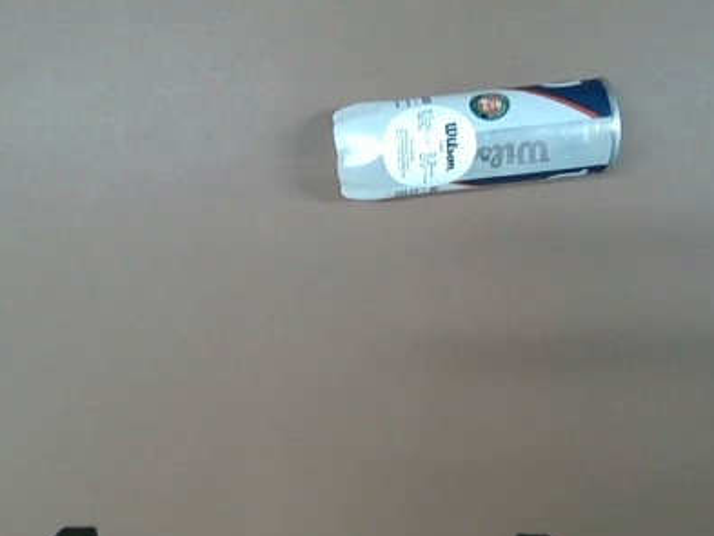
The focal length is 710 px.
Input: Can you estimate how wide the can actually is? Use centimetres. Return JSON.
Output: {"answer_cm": 7.2}
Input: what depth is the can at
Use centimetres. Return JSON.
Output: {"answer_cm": 52.2}
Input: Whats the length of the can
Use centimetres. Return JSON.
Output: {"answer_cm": 21.0}
